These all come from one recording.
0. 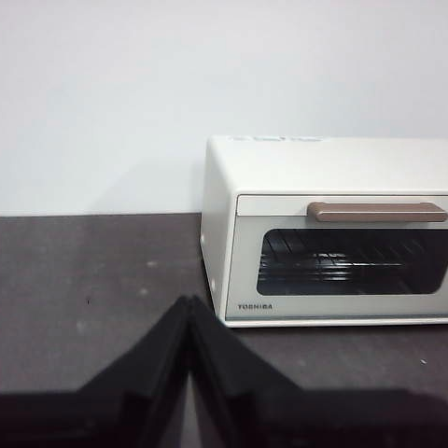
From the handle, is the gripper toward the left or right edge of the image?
left

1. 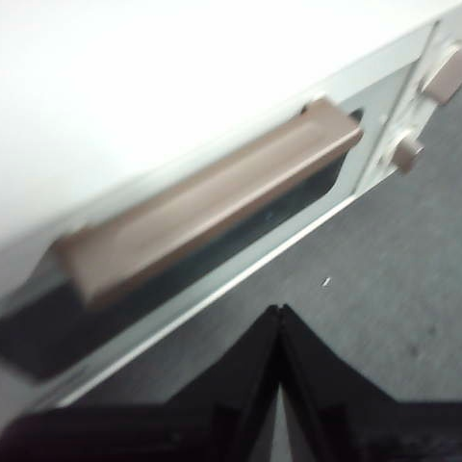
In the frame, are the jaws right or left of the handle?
right

